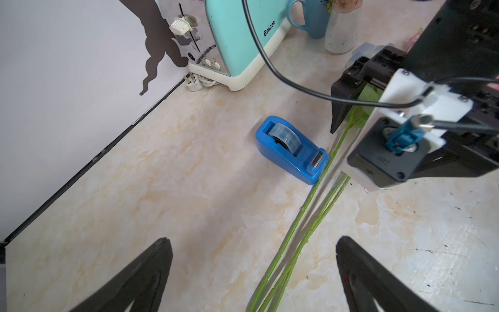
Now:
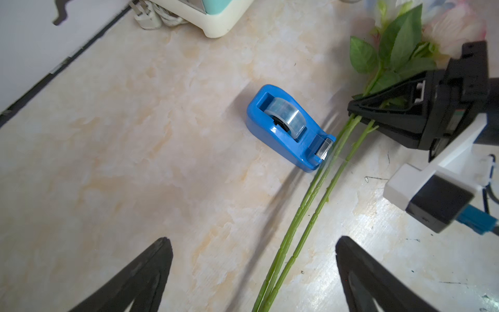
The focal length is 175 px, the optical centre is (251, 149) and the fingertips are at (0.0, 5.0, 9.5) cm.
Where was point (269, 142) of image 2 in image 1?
[274, 159]
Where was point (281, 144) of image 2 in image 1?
[283, 159]
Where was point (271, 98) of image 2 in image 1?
[273, 125]
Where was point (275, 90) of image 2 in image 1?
[276, 119]
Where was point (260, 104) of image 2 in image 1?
[265, 129]
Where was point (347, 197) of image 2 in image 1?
[348, 206]
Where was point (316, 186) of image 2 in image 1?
[317, 196]
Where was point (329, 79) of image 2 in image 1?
[324, 110]
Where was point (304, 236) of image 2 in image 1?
[304, 237]
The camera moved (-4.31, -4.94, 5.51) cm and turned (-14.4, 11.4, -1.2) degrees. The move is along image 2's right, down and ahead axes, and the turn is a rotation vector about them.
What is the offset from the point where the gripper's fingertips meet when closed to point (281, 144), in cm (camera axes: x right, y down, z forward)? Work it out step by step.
Same point in image 1: (283, 159)
Lens distortion: small
Corrected for the turn = (283, 159) rotated by (14.4, -11.4, 1.2) degrees = (248, 115)
Disparity in x = 248 − 281 = -33 px
Pixels from centre = 248 − 251 = -3 px
Depth = (focal length × move right − pixels from centre × move ahead) / disparity = (175 × (-4.31) − (-3) × 5.51) / (-33) = (-754.25 − (-16.53)) / (-33) = -737.72 / (-33) = 22.4 cm
Right of the camera = (x − centre x) × depth / focal length = (281 − 251) × 22.4 / 175 = 3.8 cm
Down from the camera = (y − centre y) × depth / focal length = (144 − 149) × 22.4 / 175 = -0.6 cm
Offset = (right, down, depth) − fingertips = (3.8, -0.6, 22.4) − (0.0, 5.0, 9.5) = (3.8, -5.6, 12.9) cm
Is that point where the fingertips would close? no
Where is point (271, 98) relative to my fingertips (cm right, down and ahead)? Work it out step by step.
Same point in image 1: (273, 125)
Lens distortion: small
Corrected for the turn = (273, 125) rotated by (14.4, -11.4, 1.2) degrees = (239, 78)
Disparity in x = 239 − 271 = -32 px
Pixels from centre = 239 − 251 = -12 px
Depth = (focal length × move right − pixels from centre × move ahead) / disparity = (175 × (-4.31) − (-12) × 5.51) / (-32) = (-754.25 − (-66.12)) / (-32) = -688.13 / (-32) = 21.5 cm
Right of the camera ≈ 2.5 cm
Down from the camera ≈ -5.9 cm
Offset = (right, down, depth) − fingertips = (2.5, -5.9, 21.5) − (0.0, 5.0, 9.5) = (2.5, -10.9, 12.0) cm
Is that point where the fingertips would close? no
